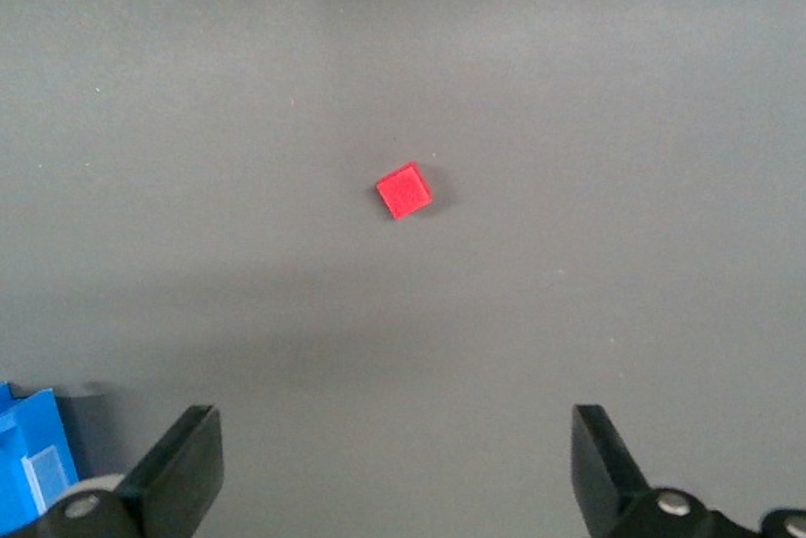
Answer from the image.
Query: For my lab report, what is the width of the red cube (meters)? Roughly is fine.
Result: 0.04m
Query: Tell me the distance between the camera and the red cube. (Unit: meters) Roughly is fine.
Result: 0.54m
